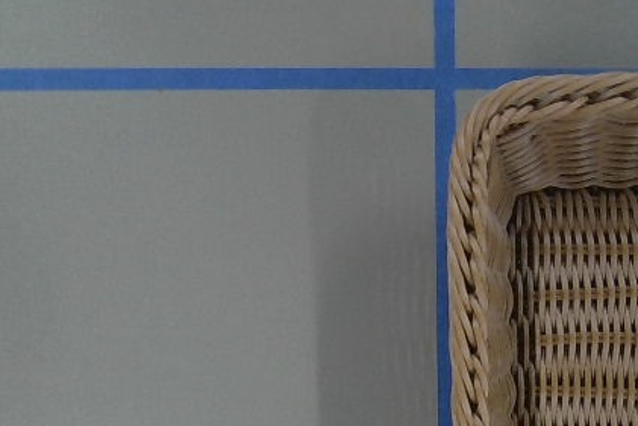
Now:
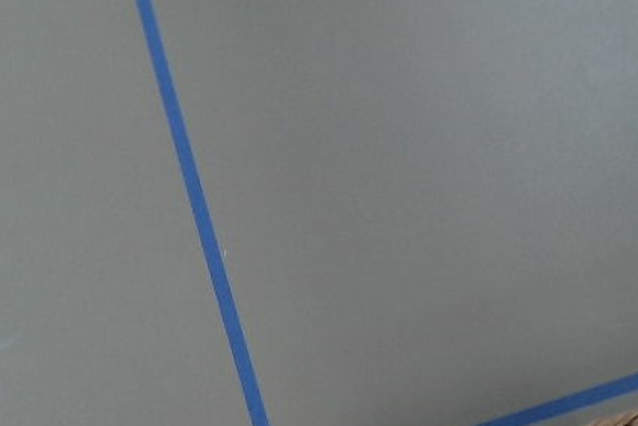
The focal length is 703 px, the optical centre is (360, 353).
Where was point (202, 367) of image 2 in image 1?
out of view
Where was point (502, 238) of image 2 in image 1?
out of view
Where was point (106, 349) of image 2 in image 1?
out of view
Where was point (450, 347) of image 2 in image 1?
out of view
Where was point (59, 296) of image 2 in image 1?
out of view
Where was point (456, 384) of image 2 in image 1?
out of view
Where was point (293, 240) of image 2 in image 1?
out of view
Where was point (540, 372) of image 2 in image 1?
out of view
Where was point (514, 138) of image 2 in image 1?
out of view
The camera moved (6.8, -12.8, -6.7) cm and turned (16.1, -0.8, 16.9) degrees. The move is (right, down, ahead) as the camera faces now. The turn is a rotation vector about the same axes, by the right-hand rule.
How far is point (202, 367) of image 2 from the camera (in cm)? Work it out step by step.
Same point in image 1: out of view, so can't triangulate
Estimated depth ≈ 44.5 cm
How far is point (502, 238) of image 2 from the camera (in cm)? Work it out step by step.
Same point in image 1: out of view, so can't triangulate
Estimated depth ≈ 46.7 cm
